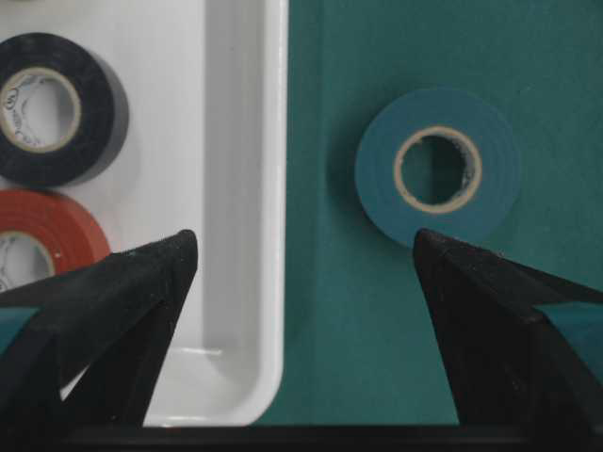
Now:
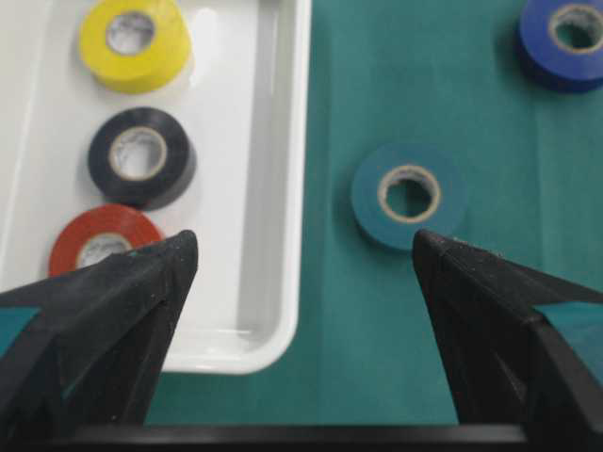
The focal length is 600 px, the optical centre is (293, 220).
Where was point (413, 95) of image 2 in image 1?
[447, 1]
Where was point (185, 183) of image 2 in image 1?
[115, 149]
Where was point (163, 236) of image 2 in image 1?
[92, 229]
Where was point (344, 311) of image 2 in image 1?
[342, 321]
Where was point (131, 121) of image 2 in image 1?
[22, 58]
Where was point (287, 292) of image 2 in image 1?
[268, 334]
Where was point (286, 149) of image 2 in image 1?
[260, 112]
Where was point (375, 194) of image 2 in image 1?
[389, 170]
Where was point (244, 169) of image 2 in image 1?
[199, 120]
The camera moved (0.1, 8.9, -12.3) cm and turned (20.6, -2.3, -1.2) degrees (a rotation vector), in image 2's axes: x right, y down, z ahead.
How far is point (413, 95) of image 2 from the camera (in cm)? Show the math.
Match in image 1: (447, 1)
Lens distortion: small
With the camera's turn undone = (447, 1) rotated by (-20.6, 2.3, 1.2) degrees = (465, 228)
Shift in y = 228 - 95 = 133 px
Pixels from centre = 228 - 220 = 8 px
Depth = (focal length * move down - pixels from centre * move ahead) / shift = (600 * 8.9 - 8 * (-12.3)) / 133 = (5340 - (-98.4)) / 133 = 5438.4 / 133 = 40.9 cm
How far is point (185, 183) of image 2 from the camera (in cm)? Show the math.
Match in image 1: (115, 149)
Lens distortion: small
With the camera's turn undone = (115, 149) rotated by (-20.6, 2.3, 1.2) degrees = (137, 364)
Shift in y = 364 - 183 = 181 px
Pixels from centre = 364 - 220 = 144 px
Depth = (focal length * move down - pixels from centre * move ahead) / shift = (600 * 8.9 - 144 * (-12.3)) / 181 = (5340 - (-1771.2)) / 181 = 7111.2 / 181 = 39.3 cm
